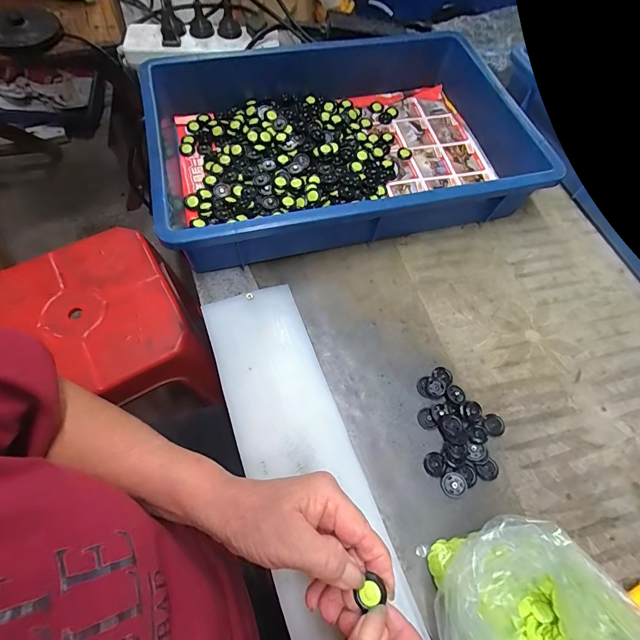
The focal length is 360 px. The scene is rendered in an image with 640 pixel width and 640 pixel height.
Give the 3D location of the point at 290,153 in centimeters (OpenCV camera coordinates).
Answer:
(-3.6, -20.5, 44.1)

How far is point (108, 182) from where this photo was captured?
1229 mm

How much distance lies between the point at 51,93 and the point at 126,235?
110.4cm

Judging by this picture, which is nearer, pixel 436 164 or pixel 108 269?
pixel 436 164

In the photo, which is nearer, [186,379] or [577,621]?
[577,621]

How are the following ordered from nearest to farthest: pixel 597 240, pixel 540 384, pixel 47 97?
pixel 540 384 < pixel 597 240 < pixel 47 97

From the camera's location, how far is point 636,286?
1.344 feet

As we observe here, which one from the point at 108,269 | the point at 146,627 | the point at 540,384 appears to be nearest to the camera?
the point at 146,627

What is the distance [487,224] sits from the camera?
443 millimetres

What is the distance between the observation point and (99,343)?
20.94 inches

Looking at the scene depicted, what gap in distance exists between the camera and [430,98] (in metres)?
0.514

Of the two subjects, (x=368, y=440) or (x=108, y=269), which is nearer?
(x=368, y=440)

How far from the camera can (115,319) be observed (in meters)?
0.547

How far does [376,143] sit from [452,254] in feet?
0.598

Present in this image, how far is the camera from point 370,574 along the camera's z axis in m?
0.223

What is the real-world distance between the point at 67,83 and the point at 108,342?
1268mm

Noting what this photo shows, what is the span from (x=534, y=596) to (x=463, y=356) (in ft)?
0.651

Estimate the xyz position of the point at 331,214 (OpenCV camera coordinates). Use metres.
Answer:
(0.011, -0.101, 0.342)

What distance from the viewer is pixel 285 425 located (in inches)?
12.56

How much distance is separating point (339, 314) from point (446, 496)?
0.641ft

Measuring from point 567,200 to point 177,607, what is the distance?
1.865 feet

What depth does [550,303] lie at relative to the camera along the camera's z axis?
398 millimetres

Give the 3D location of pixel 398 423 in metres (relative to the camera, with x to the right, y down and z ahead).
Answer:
(0.073, 0.097, 0.334)
